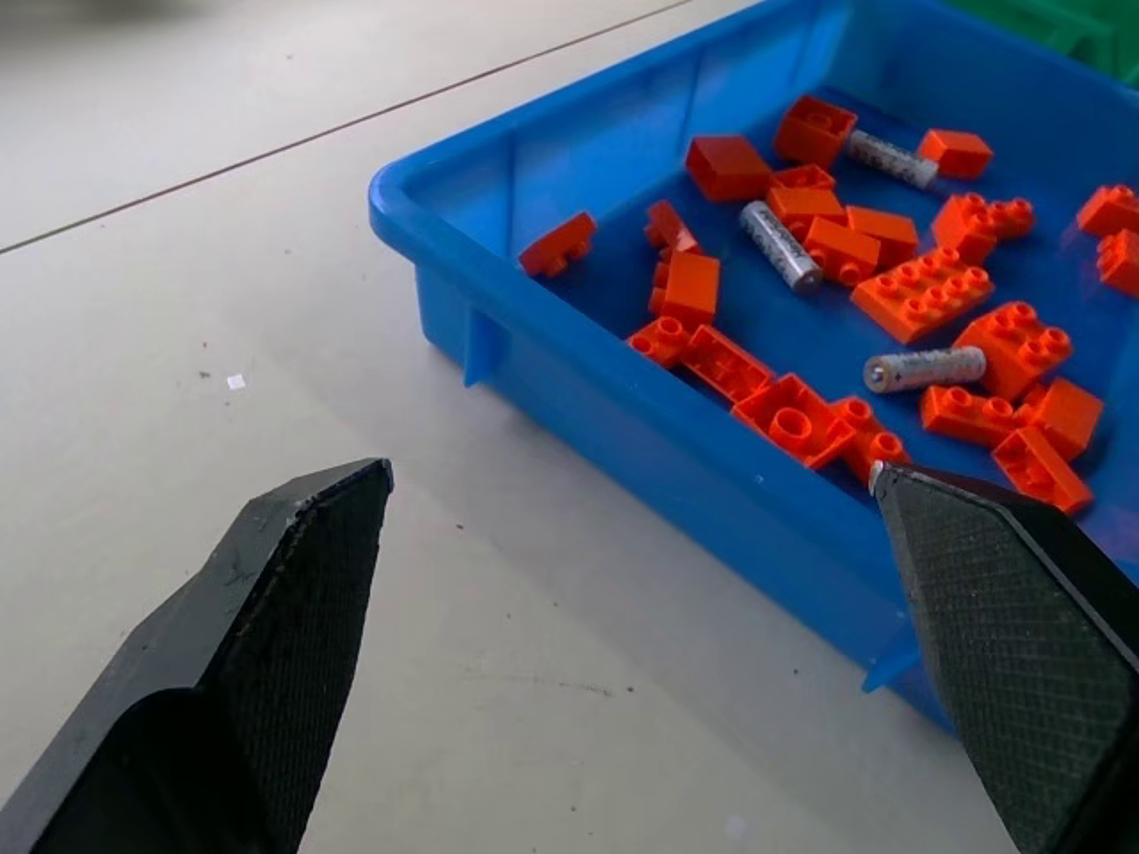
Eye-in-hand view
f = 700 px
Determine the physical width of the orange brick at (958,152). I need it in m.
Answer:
0.023 metres, roughly.
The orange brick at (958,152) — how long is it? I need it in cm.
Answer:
That's around 3.4 centimetres.
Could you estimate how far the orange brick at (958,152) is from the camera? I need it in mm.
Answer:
349 millimetres or so.
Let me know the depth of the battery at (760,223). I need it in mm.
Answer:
283 millimetres or so.
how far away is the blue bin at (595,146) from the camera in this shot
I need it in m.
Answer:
Roughly 0.253 metres from the viewpoint.
